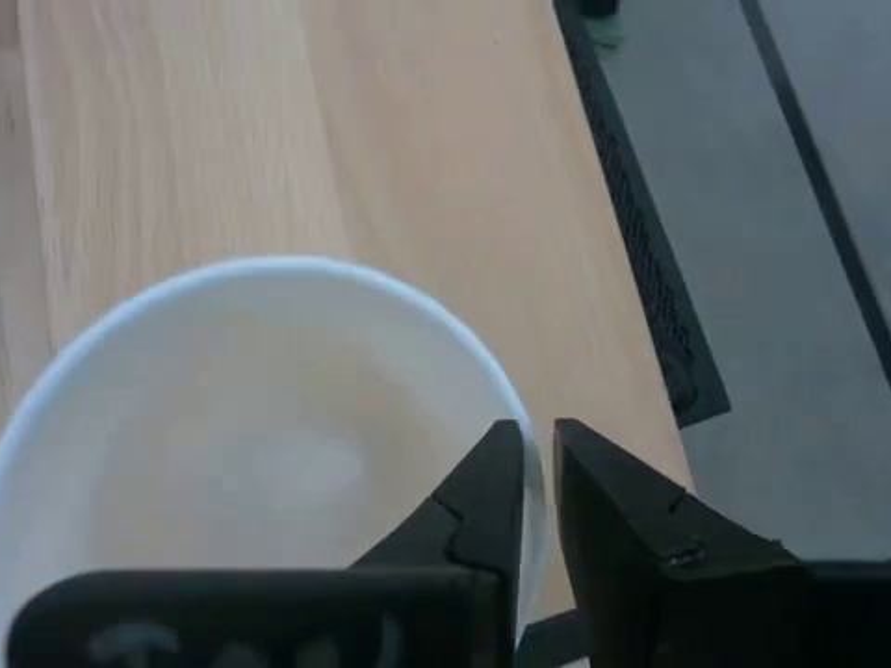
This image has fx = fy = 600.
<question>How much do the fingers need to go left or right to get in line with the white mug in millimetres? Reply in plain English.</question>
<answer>Close to 51 millimetres left.</answer>
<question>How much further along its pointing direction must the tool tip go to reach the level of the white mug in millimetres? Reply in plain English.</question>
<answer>Approx. 17 millimetres.</answer>
